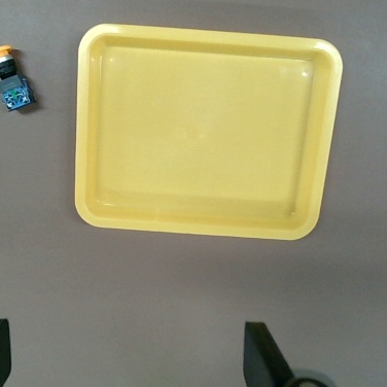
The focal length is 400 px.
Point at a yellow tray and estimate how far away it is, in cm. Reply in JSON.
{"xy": [207, 129], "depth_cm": 54.4}
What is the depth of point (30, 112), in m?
0.544
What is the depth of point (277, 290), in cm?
59.6
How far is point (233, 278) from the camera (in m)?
0.593
